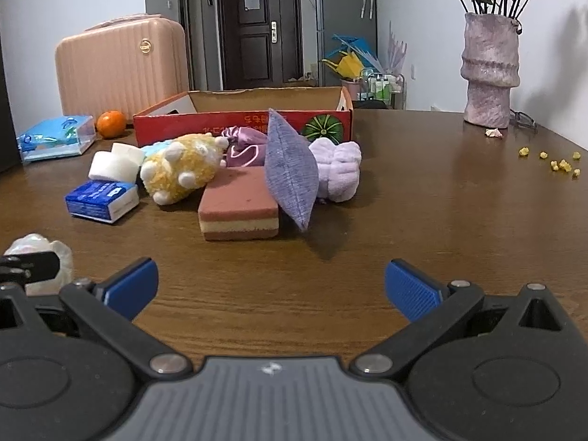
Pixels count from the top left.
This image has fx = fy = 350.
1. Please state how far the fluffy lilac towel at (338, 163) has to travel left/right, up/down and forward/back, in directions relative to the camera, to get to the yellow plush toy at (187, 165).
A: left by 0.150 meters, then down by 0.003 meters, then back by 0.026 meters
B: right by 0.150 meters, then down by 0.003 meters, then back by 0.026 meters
A: left by 0.150 meters, then down by 0.003 meters, then back by 0.026 meters
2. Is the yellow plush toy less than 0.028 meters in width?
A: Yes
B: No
B: No
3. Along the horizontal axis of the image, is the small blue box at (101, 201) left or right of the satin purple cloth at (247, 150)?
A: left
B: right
A: left
